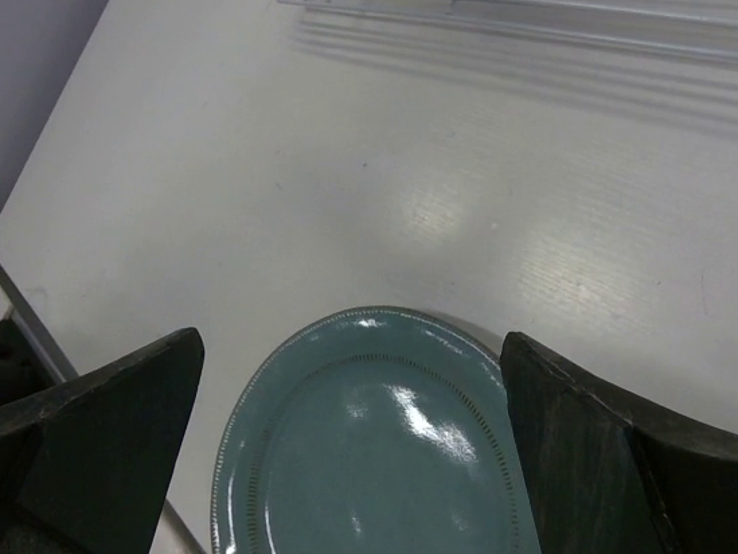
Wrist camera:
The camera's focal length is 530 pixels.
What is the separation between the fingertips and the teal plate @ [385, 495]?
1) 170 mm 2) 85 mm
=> 1) 170 mm
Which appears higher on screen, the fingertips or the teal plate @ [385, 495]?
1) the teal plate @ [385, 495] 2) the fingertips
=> 2) the fingertips
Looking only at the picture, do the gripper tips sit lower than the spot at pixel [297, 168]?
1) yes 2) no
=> 1) yes
